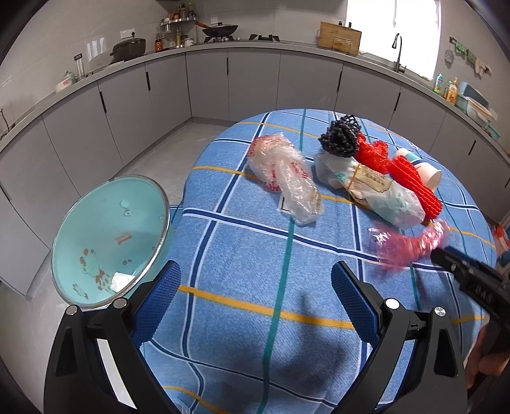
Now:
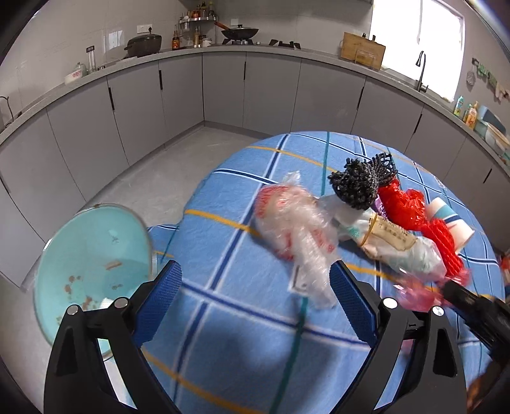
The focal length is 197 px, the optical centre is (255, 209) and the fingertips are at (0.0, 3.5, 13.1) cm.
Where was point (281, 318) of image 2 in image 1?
[274, 229]
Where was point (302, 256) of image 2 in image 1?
[284, 183]
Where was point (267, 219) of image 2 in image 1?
[256, 156]
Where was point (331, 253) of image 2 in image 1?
[305, 179]
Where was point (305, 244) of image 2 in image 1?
[285, 173]
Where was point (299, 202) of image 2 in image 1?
[279, 144]
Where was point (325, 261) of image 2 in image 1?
[302, 185]
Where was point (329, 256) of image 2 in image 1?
[304, 181]
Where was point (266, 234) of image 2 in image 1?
[256, 169]
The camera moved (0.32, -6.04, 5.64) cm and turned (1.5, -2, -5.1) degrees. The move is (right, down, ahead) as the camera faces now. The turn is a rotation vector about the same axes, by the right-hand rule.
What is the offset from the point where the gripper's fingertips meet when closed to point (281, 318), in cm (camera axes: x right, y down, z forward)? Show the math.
Match in image 1: (274, 229)
Lens distortion: too large to triangulate
Estimated depth: about 13.9 cm
Right of the camera: about 2.1 cm
Down from the camera: about 8.7 cm
Offset = (right, down, depth) - fingertips = (2.1, 8.7, 13.9) - (0.0, 3.5, 13.1) = (2.1, 5.2, 0.8) cm
Is that point where the fingertips would close? no
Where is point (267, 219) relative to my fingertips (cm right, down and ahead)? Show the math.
Match in image 1: (256, 156)
Lens distortion: small
With the camera's turn undone = (256, 156) rotated by (-1.5, 2, 5.1) degrees = (267, 162)
Disparity in y = 162 - 219 = -57 px
Pixels from centre = 162 - 209 = -47 px
Depth = (focal length * move down - pixels from centre * move ahead) / disparity = (197 * (-6.04) - (-47) * 5.64) / (-57) = (-1189.88 - (-265.08)) / (-57) = -924.8 / (-57) = 16.2 cm
Right of the camera = (x - centre x) * depth / focal length = (267 - 255) * 16.2 / 197 = 1.0 cm
Down from the camera = (y - centre y) * depth / focal length = (219 - 209) * 16.2 / 197 = 0.8 cm
Offset = (right, down, depth) - fingertips = (1.0, 0.8, 16.2) - (0.0, 3.5, 13.1) = (1.0, -2.7, 3.1) cm
Is that point where the fingertips would close? no
